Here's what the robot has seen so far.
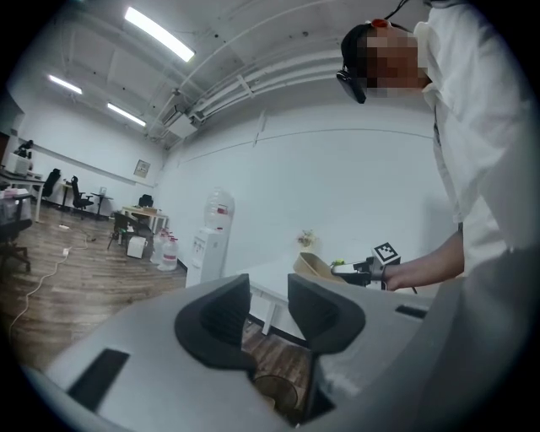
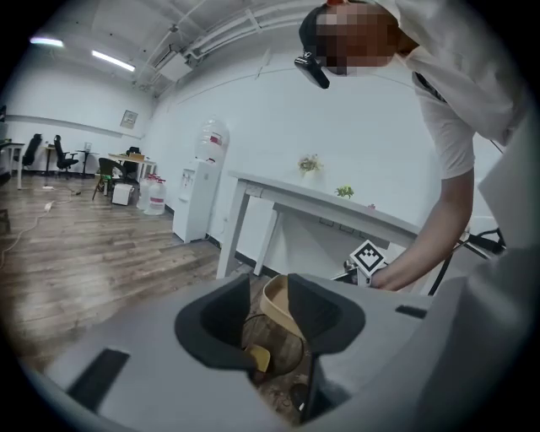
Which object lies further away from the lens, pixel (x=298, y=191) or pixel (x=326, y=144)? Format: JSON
{"estimate": "pixel (x=326, y=144)"}

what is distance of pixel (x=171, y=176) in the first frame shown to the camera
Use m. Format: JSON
{"estimate_m": 3.01}

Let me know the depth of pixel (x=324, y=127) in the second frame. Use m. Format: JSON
{"estimate_m": 0.86}

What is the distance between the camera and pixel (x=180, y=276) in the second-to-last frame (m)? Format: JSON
{"estimate_m": 1.58}

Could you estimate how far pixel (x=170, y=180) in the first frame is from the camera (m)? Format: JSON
{"estimate_m": 2.97}

